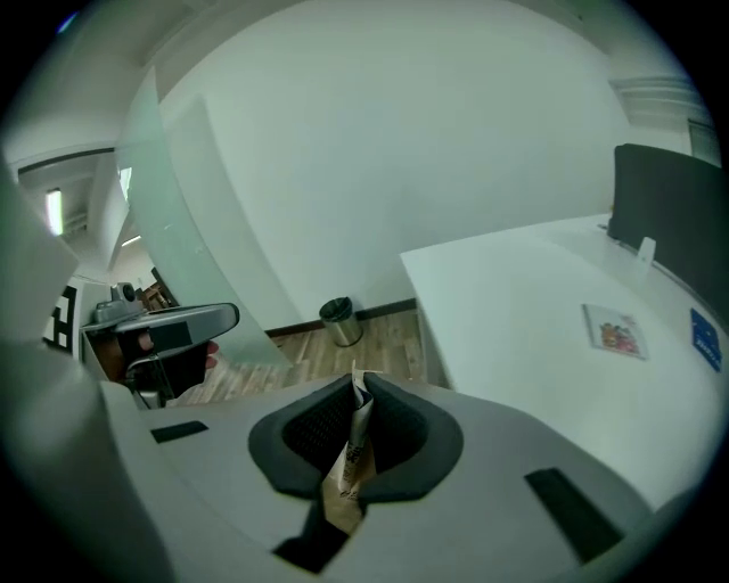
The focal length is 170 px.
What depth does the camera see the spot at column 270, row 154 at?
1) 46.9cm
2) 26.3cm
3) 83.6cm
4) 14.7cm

3

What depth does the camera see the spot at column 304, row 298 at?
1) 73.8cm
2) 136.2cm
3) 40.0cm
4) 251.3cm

2

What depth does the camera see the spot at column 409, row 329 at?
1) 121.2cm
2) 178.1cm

1

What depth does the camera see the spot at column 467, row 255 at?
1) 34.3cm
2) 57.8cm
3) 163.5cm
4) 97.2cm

1

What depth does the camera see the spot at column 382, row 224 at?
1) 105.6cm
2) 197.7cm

1

